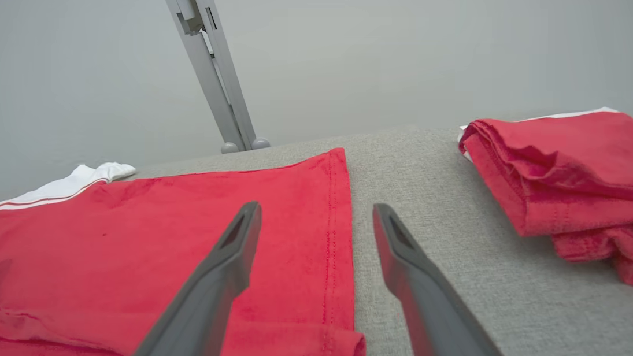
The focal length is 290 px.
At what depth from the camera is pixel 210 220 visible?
0.24 metres

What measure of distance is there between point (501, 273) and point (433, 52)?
50.4cm

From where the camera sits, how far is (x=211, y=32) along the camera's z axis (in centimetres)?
52.4

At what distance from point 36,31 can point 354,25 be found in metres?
0.59

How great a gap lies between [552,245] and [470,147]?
88mm

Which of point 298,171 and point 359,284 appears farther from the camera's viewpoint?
point 298,171

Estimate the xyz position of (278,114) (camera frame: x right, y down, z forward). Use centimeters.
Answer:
(-8.1, -13.7, 62.2)

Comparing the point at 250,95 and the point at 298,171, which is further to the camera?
the point at 250,95

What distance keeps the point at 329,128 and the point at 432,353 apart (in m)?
0.60

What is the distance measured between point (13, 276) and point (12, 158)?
2.192 feet

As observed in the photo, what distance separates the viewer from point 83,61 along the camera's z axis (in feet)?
1.76

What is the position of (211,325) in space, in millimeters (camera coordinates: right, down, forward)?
(-24, 34, 63)

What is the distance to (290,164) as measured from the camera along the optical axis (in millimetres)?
312

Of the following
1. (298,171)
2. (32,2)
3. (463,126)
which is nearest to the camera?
(298,171)

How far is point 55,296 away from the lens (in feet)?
0.64

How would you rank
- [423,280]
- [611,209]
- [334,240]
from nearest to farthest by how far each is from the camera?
[423,280], [611,209], [334,240]

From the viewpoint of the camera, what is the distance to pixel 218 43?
53.5cm

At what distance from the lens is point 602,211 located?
138mm

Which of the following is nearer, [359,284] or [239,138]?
[359,284]

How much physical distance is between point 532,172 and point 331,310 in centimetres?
13.4

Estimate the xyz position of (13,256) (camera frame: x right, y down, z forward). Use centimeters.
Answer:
(-27.7, 7.1, 23.9)

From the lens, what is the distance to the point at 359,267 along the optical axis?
181 millimetres

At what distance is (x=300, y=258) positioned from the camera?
0.19 m
